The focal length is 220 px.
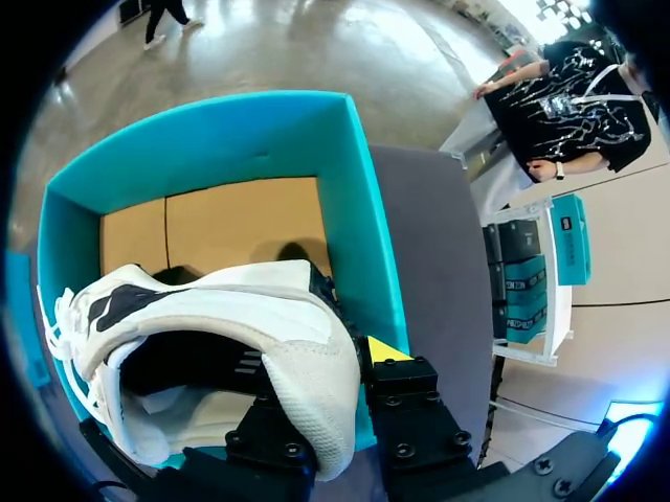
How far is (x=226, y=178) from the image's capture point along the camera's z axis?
225 millimetres

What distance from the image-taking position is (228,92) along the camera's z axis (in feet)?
3.206

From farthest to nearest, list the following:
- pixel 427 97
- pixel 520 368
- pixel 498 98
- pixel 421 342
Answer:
1. pixel 427 97
2. pixel 520 368
3. pixel 498 98
4. pixel 421 342

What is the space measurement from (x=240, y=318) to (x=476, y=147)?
1001 mm

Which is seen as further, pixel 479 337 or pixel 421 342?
pixel 479 337

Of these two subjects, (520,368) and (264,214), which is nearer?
(264,214)

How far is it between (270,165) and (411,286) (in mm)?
255

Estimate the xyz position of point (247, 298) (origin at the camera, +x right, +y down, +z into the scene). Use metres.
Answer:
(-0.044, 0.018, 0.087)

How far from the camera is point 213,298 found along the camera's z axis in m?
0.082

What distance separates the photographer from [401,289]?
31.4 cm

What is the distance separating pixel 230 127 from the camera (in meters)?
0.151

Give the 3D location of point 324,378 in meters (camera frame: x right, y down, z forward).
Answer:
(-0.009, 0.043, 0.069)

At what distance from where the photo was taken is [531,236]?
3.122 feet

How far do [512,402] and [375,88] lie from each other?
9.061ft

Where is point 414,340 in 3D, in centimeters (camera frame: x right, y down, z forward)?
(10.0, 12.9, 31.4)

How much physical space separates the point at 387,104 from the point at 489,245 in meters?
1.245

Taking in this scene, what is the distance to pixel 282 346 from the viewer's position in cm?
7.2

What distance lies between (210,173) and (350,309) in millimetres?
224

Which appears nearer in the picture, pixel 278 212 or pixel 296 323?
pixel 296 323

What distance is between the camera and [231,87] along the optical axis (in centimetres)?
98.5

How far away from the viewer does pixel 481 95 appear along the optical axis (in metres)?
0.584

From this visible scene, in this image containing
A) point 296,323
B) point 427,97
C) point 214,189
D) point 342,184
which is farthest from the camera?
point 427,97

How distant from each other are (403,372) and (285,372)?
1.84 inches
